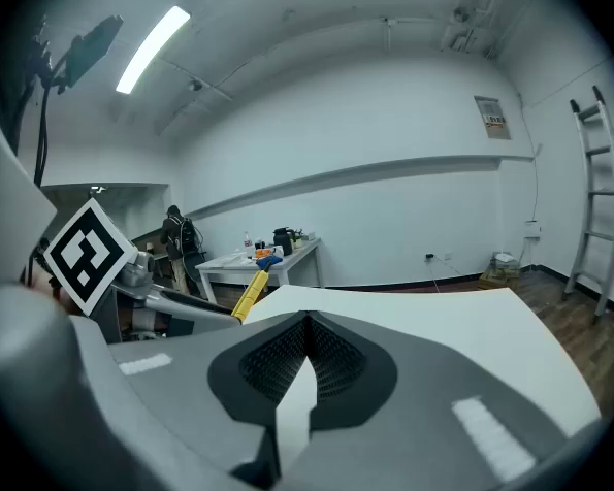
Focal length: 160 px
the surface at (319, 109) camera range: 1.40 m
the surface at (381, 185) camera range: 1.45 m
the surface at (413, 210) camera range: 1.39 m
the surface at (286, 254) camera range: 1.23 m
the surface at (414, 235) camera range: 1.44 m
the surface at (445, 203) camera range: 1.24 m
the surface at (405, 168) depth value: 1.32 m
